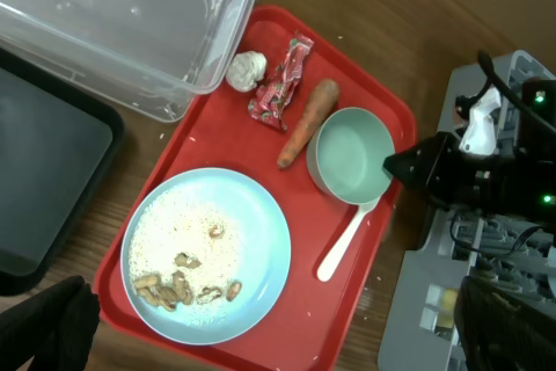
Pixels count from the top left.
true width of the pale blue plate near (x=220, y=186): 18 cm
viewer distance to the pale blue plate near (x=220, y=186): 42 cm
